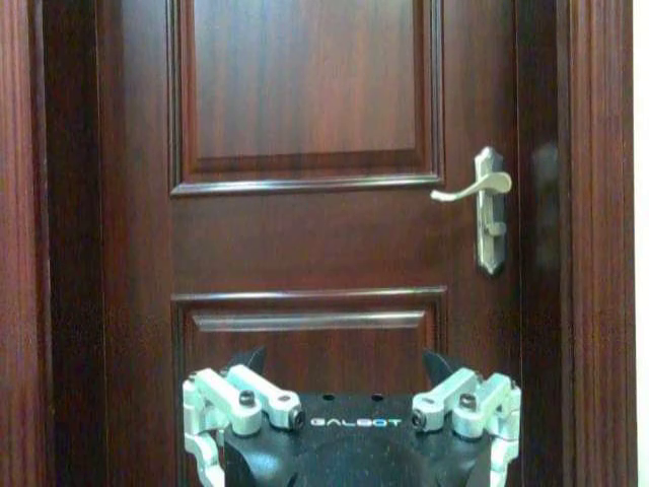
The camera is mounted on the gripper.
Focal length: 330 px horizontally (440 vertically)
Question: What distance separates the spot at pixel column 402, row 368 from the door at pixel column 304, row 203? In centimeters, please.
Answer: About 24.9 centimetres.

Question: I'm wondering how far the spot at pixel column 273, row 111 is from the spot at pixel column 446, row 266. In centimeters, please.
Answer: About 33.0 centimetres.

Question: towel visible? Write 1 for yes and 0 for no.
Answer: 0

